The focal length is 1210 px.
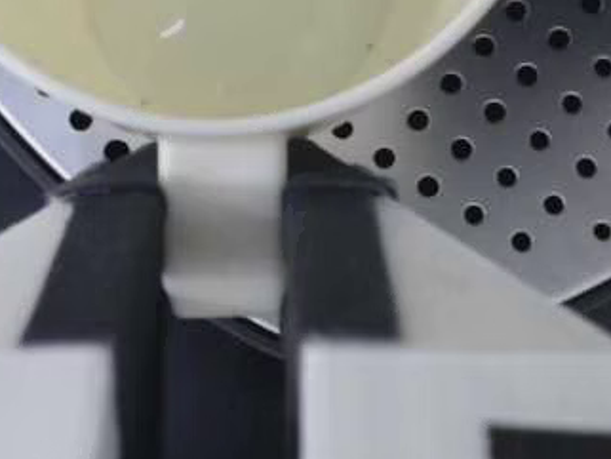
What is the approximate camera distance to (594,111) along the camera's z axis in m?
0.217

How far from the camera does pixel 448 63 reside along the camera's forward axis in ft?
0.716

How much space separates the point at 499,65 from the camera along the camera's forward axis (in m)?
0.218

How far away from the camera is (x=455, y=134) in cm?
21.6

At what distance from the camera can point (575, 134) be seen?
0.216 meters

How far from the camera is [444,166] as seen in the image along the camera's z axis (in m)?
0.215

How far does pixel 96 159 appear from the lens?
0.707 ft

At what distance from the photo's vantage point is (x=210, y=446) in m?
0.243

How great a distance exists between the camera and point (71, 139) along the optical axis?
0.216 metres
